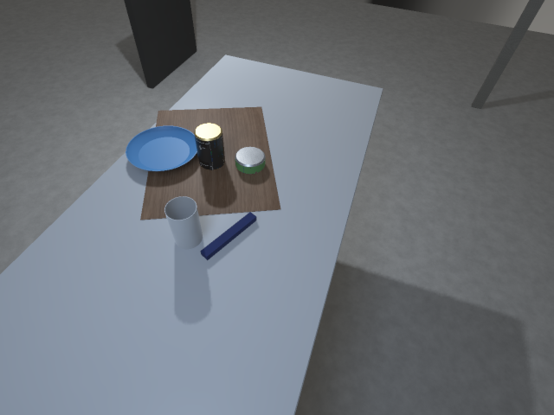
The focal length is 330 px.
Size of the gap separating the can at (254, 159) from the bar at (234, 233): 14.6 centimetres
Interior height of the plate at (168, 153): 2.0 centimetres
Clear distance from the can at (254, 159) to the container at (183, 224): 21.7 centimetres
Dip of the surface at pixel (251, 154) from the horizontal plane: 0°
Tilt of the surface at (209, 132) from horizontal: 0°
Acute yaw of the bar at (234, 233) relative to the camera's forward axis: 39°
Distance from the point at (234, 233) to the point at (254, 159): 24.2 centimetres
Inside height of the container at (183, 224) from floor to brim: 10.3 centimetres
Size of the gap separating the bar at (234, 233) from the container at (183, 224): 2.5 centimetres
